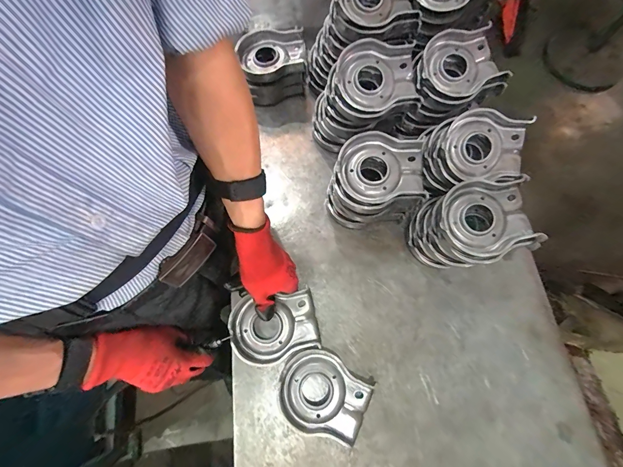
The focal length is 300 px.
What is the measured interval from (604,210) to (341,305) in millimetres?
1536

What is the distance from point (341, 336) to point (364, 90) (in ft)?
1.215

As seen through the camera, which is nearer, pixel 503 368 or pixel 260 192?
pixel 260 192

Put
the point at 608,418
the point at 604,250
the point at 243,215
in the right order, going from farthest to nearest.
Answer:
the point at 604,250 → the point at 608,418 → the point at 243,215

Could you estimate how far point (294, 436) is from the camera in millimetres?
408

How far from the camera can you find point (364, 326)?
0.460 metres

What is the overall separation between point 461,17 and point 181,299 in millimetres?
605

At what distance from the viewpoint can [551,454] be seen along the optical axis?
41.1 cm

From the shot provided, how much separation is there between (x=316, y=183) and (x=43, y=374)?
0.434m

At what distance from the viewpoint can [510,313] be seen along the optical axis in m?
0.472

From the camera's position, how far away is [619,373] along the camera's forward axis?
0.433m

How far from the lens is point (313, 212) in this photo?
51.7 centimetres

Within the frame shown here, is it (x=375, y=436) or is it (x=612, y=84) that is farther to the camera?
(x=612, y=84)

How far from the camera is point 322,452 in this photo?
40.3 centimetres

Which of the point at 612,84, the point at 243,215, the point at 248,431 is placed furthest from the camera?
the point at 612,84

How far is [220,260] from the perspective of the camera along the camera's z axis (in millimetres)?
445

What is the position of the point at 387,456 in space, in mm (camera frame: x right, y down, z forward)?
(103, 300, 405)

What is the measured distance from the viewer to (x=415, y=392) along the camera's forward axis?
1.415ft

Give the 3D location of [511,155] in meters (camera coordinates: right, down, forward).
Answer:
(0.299, -0.116, 0.450)

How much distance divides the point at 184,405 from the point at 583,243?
1731mm

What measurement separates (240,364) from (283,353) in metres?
0.065

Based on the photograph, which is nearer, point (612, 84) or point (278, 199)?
point (278, 199)

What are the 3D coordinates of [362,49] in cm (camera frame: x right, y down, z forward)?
(7.8, -28.2, 46.0)
